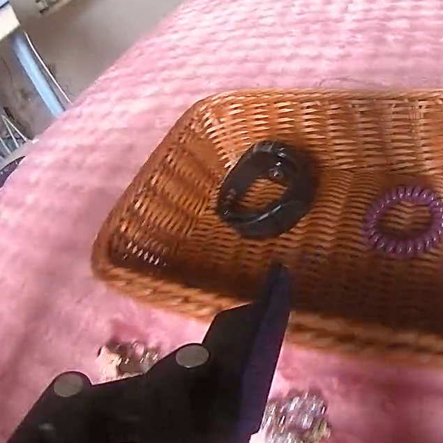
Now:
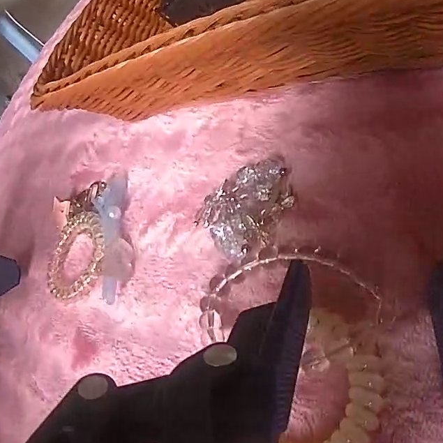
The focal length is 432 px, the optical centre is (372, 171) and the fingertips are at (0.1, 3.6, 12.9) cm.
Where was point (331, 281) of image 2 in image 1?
out of view
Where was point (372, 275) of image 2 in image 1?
out of view
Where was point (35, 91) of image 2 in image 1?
[98, 265]
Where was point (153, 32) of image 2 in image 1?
[201, 211]
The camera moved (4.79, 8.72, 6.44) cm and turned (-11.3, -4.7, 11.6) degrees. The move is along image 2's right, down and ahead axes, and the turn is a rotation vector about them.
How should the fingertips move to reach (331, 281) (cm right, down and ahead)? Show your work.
In image 1: out of view, so can't triangulate
Depth by eye ≈ 13.4 cm
Right of the camera = (x - centre x) * depth / focal length = (331 - 372) * 13.4 / 432 = -1.3 cm
Down from the camera = (y - centre y) * depth / focal length = (281 - 171) * 13.4 / 432 = 3.4 cm
Offset = (right, down, depth) - fingertips = (-1.3, 3.4, 13.4) - (0.1, 3.6, 12.9) = (-1.4, -0.2, 0.5) cm
Is that point where the fingertips would close? maybe
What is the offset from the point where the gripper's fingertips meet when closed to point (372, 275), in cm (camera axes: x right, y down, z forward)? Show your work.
In image 1: out of view, so can't triangulate
Depth by eye ≈ 13.1 cm
Right of the camera = (x - centre x) * depth / focal length = (372 - 372) * 13.1 / 432 = 0.0 cm
Down from the camera = (y - centre y) * depth / focal length = (275 - 171) * 13.1 / 432 = 3.2 cm
Offset = (right, down, depth) - fingertips = (0.0, 3.2, 13.1) - (0.1, 3.6, 12.9) = (-0.1, -0.4, 0.2) cm
Is that point where the fingertips would close? yes
